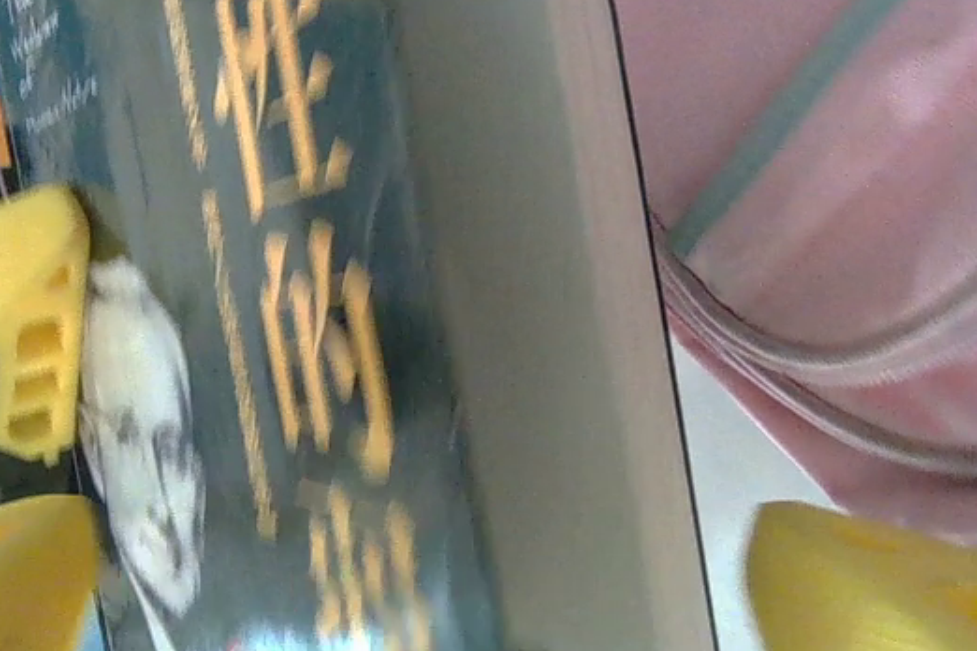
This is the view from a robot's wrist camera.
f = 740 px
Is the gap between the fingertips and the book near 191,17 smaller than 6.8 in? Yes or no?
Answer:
yes
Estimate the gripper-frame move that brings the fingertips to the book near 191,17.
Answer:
left 1.3 in, then up 2.3 in, then forward 1.5 in
